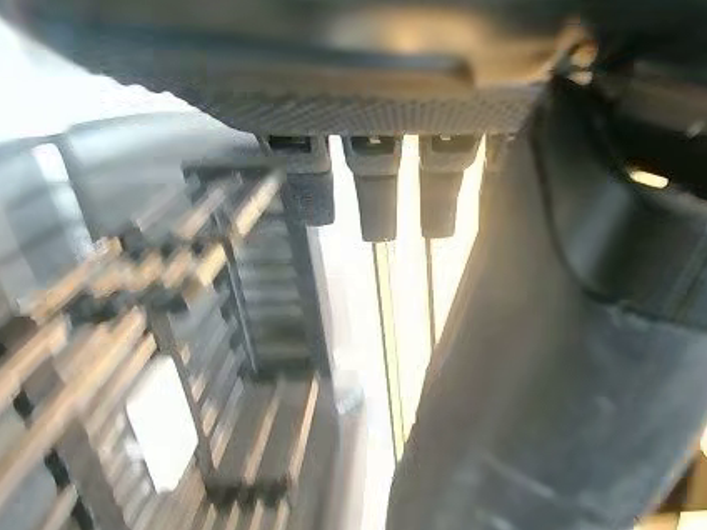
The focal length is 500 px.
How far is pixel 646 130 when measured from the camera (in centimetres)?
4.7

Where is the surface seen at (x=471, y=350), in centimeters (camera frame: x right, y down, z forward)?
(1.3, 0.9, 5.4)

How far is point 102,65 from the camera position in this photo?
63 millimetres

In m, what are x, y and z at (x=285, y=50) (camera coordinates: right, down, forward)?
(-0.007, -0.022, 0.055)

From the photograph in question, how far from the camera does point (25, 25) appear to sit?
2.33 inches

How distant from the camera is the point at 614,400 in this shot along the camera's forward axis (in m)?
0.044

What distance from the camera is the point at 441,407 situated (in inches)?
2.32

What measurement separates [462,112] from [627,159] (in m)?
0.026

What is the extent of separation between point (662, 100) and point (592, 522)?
0.045 metres

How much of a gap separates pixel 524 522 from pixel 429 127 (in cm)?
5.4

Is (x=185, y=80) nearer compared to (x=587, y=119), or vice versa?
(x=587, y=119)

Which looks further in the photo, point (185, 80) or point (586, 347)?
point (185, 80)

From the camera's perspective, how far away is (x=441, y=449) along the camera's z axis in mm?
59

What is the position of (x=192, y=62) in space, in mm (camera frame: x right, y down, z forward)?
(-17, -22, 60)

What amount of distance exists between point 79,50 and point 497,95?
46 millimetres

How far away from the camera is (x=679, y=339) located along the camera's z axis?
4.0 cm

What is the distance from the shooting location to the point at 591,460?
0.156 feet

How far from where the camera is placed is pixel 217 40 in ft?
0.181
